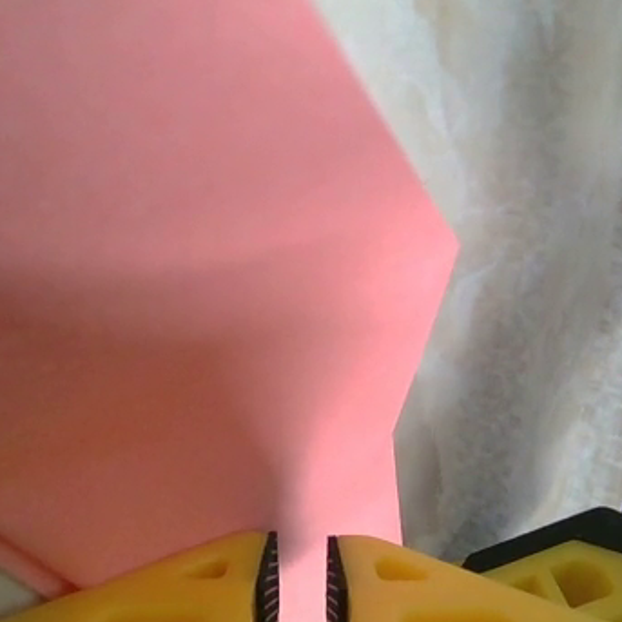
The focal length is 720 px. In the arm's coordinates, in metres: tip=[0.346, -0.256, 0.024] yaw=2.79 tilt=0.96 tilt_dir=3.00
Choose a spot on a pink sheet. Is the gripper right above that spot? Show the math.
Pink sheet: pixel (87, 247)
Where the gripper would land: (248, 543)
Error right in the image ≈ -0.022 m
Error up in the image ≈ 0.045 m
Image right, in the arm's axes = (cos(yaw), sin(yaw)) = (cos(2.79), sin(2.79)) = (-0.939, 0.344)
Image up, in the arm's axes = (-sin(yaw), cos(yaw)) = (-0.344, -0.939)
Move = error right · image right + error up · image up = -0.022 · (-0.939, 0.344) + 0.045 · (-0.344, -0.939) = (0.005, -0.050) m
New position = tip + move = (0.346, -0.256) + (0.005, -0.050) = (0.351, -0.306) m
Distance to move = √(0.005² + (-0.050)²) = 0.050 m
Lined up (within 0.02 m)? 0.050 ≥ 0.02, so no
